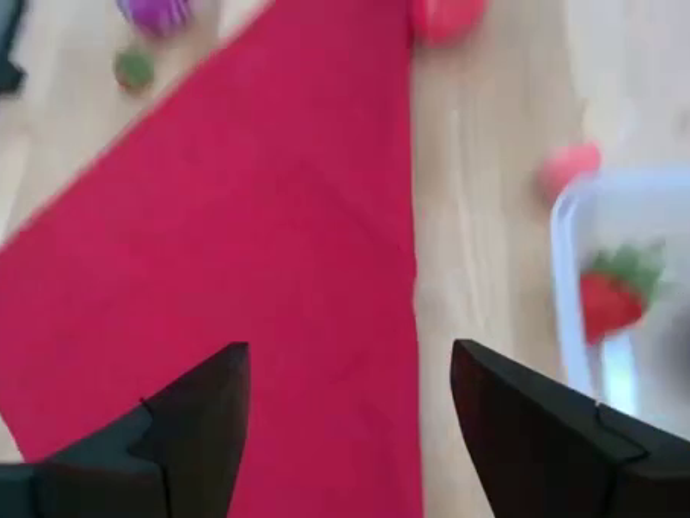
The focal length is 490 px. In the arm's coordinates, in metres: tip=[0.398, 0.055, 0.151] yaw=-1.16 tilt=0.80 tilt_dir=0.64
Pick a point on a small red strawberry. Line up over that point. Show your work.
Small red strawberry: at (620, 276)
Spot straight below the gripper: (392, 434)
Error right in the image ≈ 0.107 m
Error up in the image ≈ 0.063 m
Image right, in the arm's axes = (cos(yaw), sin(yaw)) = (cos(-1.16), sin(-1.16)) = (0.399, -0.917)
Image up, in the arm's axes = (-sin(yaw), cos(yaw)) = (0.917, 0.399)
Move = error right × image right + error up × image up = 0.107 × (0.399, -0.917) + 0.063 × (0.917, 0.399) = (0.100, -0.073) m
Goal = tip + move = (0.398, 0.055) + (0.100, -0.073) = (0.498, -0.018) m
Length of the move = √(0.100² + (-0.073)²) = 0.124 m
Lined up before the move (within 0.02 m)? 0.124 ≥ 0.02, so no
